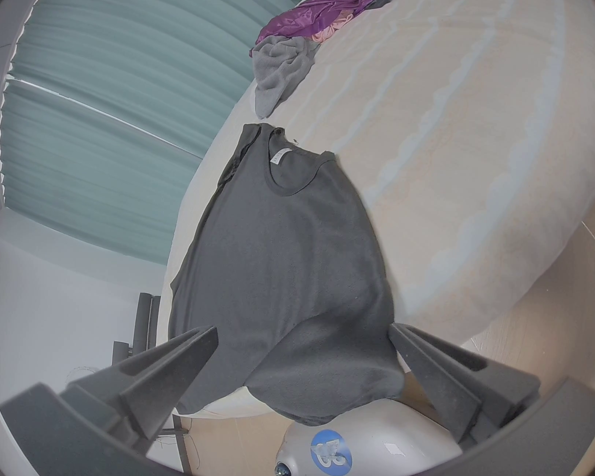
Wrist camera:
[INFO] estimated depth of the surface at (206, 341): 0.081 metres
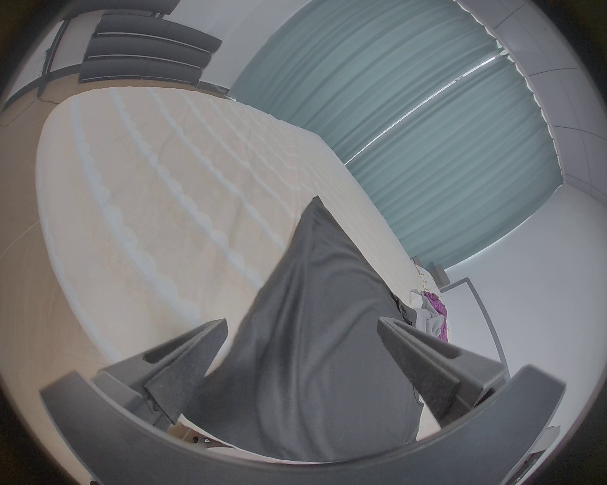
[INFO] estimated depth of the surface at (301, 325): 0.188 metres
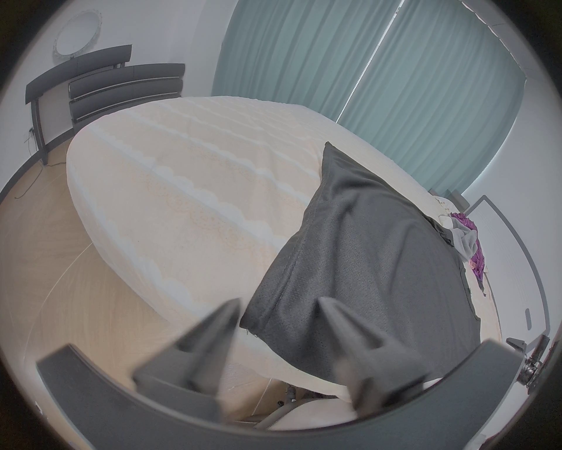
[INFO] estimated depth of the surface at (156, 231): 0.097 metres
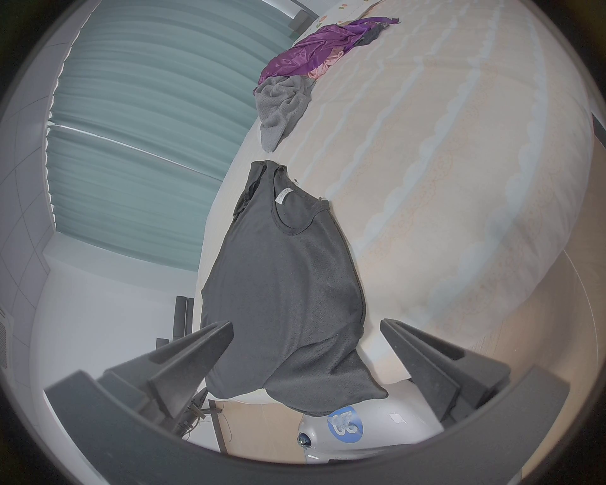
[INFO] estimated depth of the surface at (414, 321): 0.093 metres
